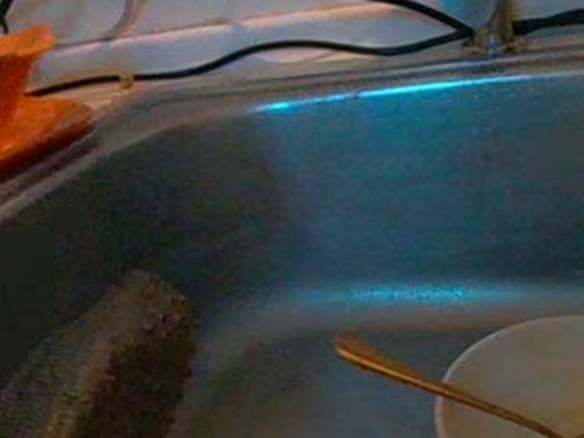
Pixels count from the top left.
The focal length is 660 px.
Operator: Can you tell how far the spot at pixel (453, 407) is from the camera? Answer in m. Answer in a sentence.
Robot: In this image, the depth of the spot at pixel (453, 407) is roughly 0.310 m.
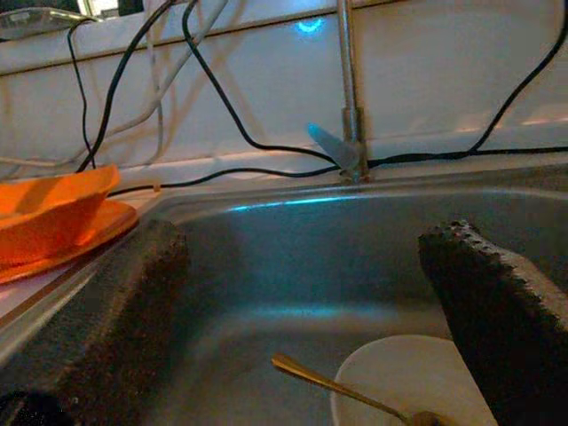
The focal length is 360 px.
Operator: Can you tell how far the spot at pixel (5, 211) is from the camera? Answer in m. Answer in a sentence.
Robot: In this image, the depth of the spot at pixel (5, 211) is roughly 0.412 m.
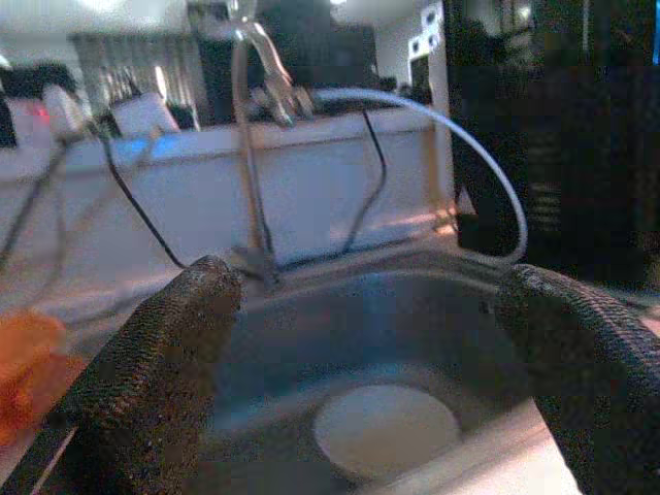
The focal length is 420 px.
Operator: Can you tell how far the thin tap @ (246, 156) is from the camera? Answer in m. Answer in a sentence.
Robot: In this image, the depth of the thin tap @ (246, 156) is roughly 0.566 m.
